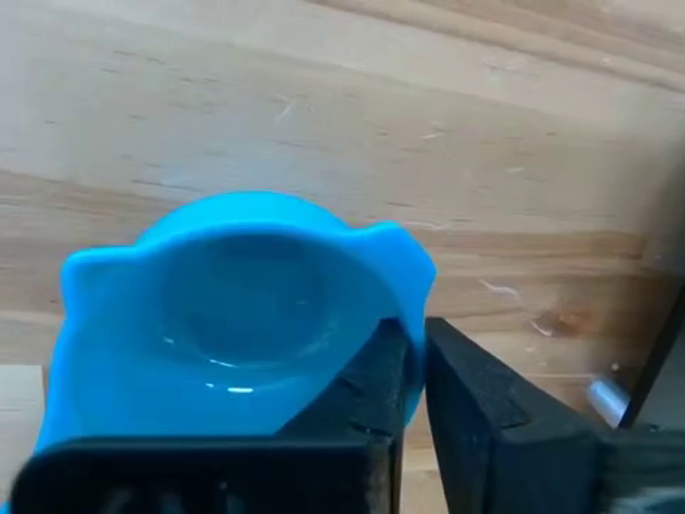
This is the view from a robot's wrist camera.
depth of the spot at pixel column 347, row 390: 3 in.
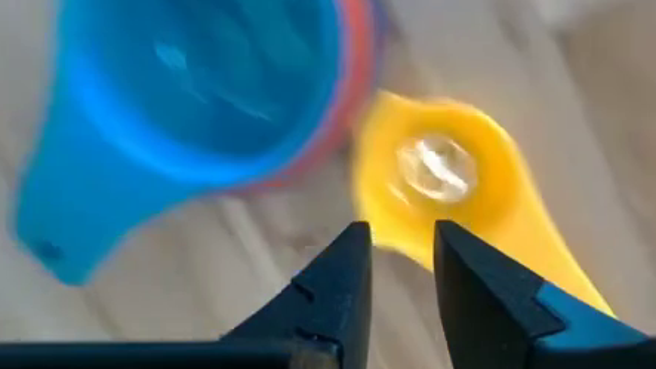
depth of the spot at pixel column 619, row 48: 6 in.
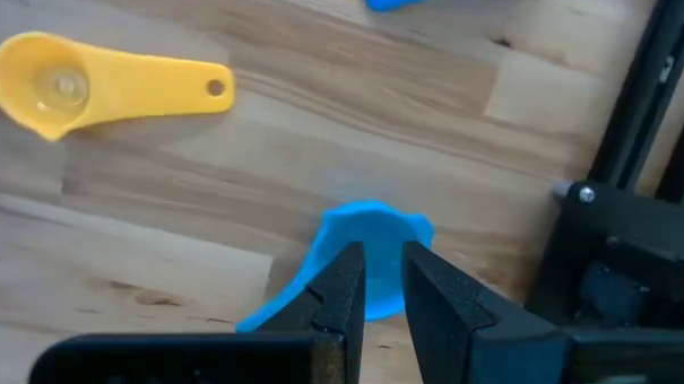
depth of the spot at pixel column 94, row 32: 9 in.
